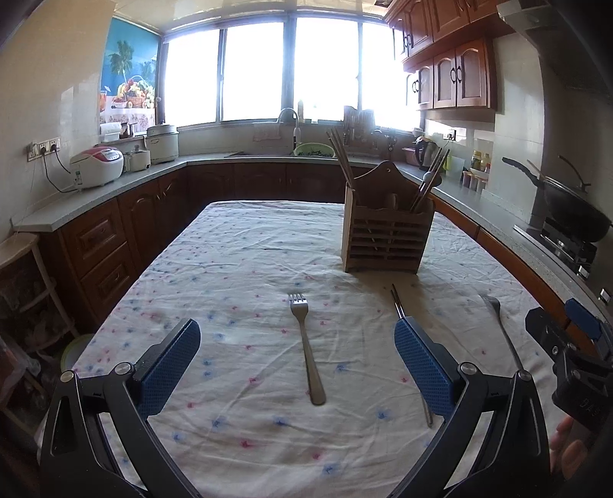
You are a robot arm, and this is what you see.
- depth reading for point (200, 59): 1.7m
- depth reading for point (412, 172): 1.3m
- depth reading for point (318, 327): 0.3m
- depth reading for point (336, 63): 1.7m
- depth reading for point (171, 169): 1.3m
